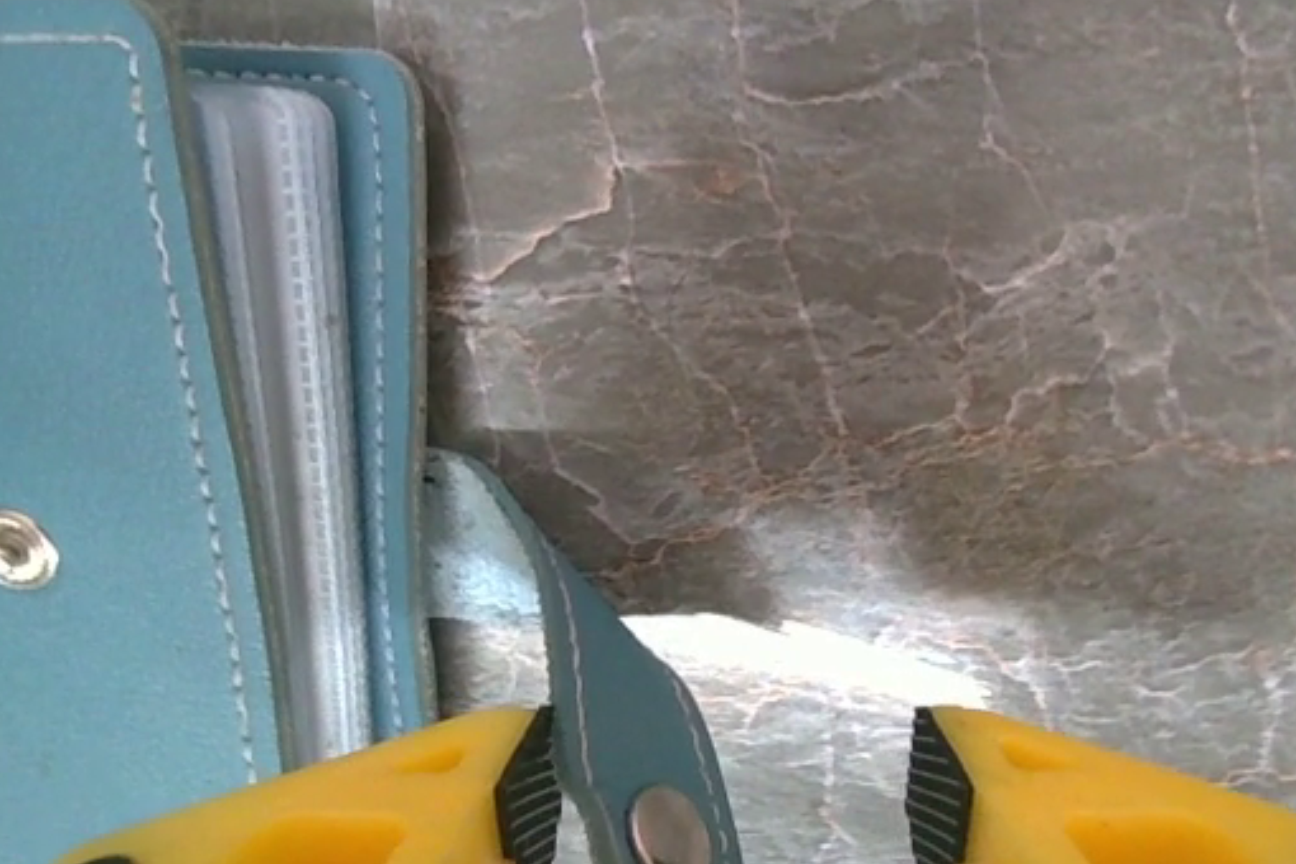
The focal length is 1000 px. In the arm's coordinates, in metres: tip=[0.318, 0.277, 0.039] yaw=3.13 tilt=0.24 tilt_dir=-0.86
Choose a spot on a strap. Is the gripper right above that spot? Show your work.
Strap: pixel (636, 761)
Where the gripper would land: (762, 634)
Offset right in the image ≈ -0.010 m
Offset up in the image ≈ -0.002 m
Image right, in the arm's axes = (cos(yaw), sin(yaw)) = (cos(3.13), sin(3.13)) = (-1.000, 0.012)
Image up, in the arm's axes = (-sin(yaw), cos(yaw)) = (-0.012, -1.000)
Move = offset right · image right + offset up · image up = -0.010 · (-1.000, 0.012) + (-0.002) · (-0.012, -1.000) = (0.010, 0.002) m
New position = tip + move = (0.318, 0.277) + (0.010, 0.002) = (0.328, 0.279) m
Distance to move = √(0.010² + 0.002²) = 0.010 m
Lined up (within 0.02 m)? 0.010 < 0.02, so yes
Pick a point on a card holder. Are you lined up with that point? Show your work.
Card holder: pixel (128, 654)
Where the gripper would land: (762, 634)
Offset right in the image ≈ -0.063 m
Offset up in the image ≈ 0.005 m (measured in the arm's xy plane; from this camera angle, the point appears below the landing spot)
Image right, in the arm's axes = (cos(yaw), sin(yaw)) = (cos(3.13), sin(3.13)) = (-1.000, 0.012)
Image up, in the arm's axes = (-sin(yaw), cos(yaw)) = (-0.012, -1.000)
Move = offset right · image right + offset up · image up = -0.063 · (-1.000, 0.012) + 0.005 · (-0.012, -1.000) = (0.063, -0.006) m
New position = tip + move = (0.318, 0.277) + (0.063, -0.006) = (0.381, 0.271) m
Distance to move = √(0.063² + (-0.006)²) = 0.063 m
Lined up (within 0.02 m)? 0.063 ≥ 0.02, so no
